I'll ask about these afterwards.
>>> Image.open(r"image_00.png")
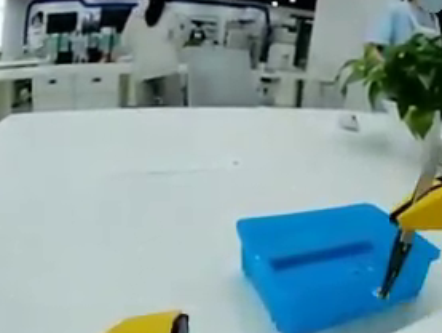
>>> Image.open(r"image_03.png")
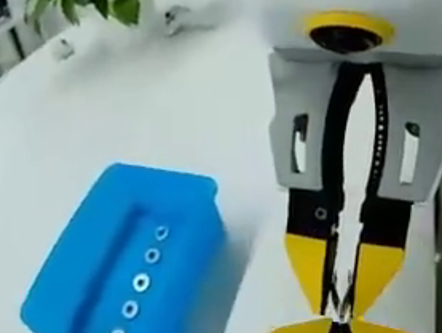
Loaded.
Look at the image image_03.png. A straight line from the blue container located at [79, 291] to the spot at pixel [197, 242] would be thirteen centimetres long.
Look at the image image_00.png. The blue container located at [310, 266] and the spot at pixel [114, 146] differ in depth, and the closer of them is the blue container located at [310, 266].
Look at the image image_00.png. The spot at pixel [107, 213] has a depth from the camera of forty-five centimetres.
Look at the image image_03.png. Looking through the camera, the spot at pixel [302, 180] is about fifteen centimetres away.
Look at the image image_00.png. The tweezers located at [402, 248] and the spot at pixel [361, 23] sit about three hundred one centimetres from each other.
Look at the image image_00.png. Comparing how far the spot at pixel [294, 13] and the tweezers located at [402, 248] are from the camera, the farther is the spot at pixel [294, 13].
